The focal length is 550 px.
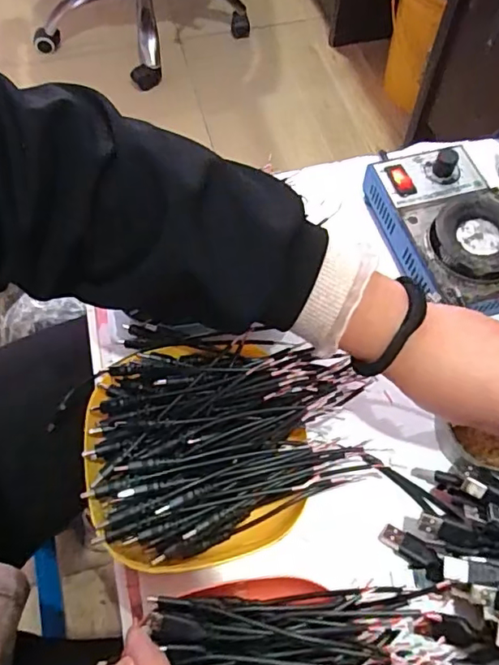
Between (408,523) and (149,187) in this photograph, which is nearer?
(149,187)

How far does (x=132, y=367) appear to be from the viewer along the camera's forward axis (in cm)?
37.8

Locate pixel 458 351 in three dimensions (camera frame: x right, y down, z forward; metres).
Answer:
(0.116, 0.007, 0.304)

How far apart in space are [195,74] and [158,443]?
1.153 m

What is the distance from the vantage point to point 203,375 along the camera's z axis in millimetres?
366

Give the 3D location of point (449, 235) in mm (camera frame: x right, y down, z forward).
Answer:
(151, -77, 406)

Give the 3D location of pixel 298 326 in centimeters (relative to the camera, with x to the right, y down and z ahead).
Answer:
(2.8, -0.6, 31.3)

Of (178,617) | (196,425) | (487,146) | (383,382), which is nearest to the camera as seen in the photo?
(178,617)

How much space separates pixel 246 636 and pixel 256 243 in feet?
0.678

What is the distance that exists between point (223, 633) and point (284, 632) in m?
0.032

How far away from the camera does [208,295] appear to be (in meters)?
0.302

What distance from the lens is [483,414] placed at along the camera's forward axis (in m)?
0.309

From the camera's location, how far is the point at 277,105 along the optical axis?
1.276 metres

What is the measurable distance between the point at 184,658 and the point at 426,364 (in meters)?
0.196

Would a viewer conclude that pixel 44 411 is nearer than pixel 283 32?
Yes

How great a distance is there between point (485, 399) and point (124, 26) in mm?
1400

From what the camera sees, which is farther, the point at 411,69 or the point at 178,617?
the point at 411,69

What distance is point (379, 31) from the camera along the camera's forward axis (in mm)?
1288

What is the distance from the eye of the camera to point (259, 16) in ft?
4.602

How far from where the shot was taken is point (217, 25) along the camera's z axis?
1369 mm

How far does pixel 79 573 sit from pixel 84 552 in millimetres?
27

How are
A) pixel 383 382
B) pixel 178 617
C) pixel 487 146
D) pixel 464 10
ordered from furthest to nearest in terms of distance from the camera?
pixel 464 10, pixel 487 146, pixel 383 382, pixel 178 617

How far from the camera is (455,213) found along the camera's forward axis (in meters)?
0.413
